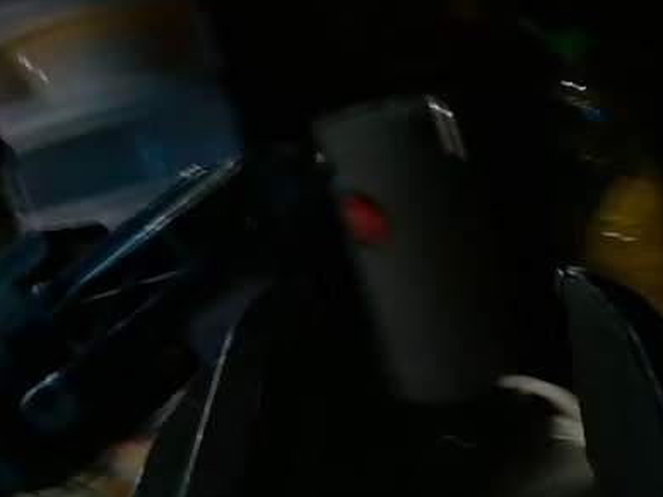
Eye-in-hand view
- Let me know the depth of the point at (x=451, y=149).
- 15.4 inches.
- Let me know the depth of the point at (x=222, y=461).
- 2.8 inches.
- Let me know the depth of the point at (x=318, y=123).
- 21.2 inches.
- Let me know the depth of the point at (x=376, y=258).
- 20.6 inches.
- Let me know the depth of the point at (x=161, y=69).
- 25.2 inches.
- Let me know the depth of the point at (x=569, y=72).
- 18.3 inches.
